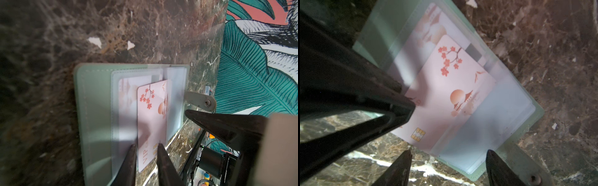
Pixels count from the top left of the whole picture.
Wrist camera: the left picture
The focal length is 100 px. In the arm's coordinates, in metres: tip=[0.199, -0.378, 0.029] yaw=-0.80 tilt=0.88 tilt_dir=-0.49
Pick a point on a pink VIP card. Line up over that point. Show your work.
Pink VIP card: at (151, 113)
Spot straight below the gripper: (138, 145)
Gap right in the image ≈ 0.019 m
Gap up in the image ≈ 0.025 m
Image right, in the arm's axes = (cos(yaw), sin(yaw)) = (cos(-0.80), sin(-0.80)) = (0.697, -0.717)
Image up, in the arm's axes = (-sin(yaw), cos(yaw)) = (0.717, 0.697)
Move = gap right * image right + gap up * image up = 0.019 * (0.697, -0.717) + 0.025 * (0.717, 0.697) = (0.031, 0.004) m
New position = tip + move = (0.199, -0.378) + (0.031, 0.004) = (0.230, -0.374) m
Distance to move = sqrt(0.031^2 + 0.004^2) = 0.031 m
Lined up already (within 0.02 m)? 0.031 >= 0.02, so no
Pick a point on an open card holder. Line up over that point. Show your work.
Open card holder: at (93, 104)
Spot straight below the gripper: (138, 145)
Gap right in the image ≈ -0.035 m
Gap up in the image ≈ 0.048 m
Image right, in the arm's axes = (cos(yaw), sin(yaw)) = (cos(-0.80), sin(-0.80)) = (0.697, -0.717)
Image up, in the arm's axes = (-sin(yaw), cos(yaw)) = (0.717, 0.697)
Move = gap right * image right + gap up * image up = -0.035 * (0.697, -0.717) + 0.048 * (0.717, 0.697) = (0.010, 0.059) m
New position = tip + move = (0.199, -0.378) + (0.010, 0.059) = (0.209, -0.319) m
Distance to move = sqrt(0.010^2 + 0.059^2) = 0.060 m
Lined up already (within 0.02 m)? 0.060 >= 0.02, so no
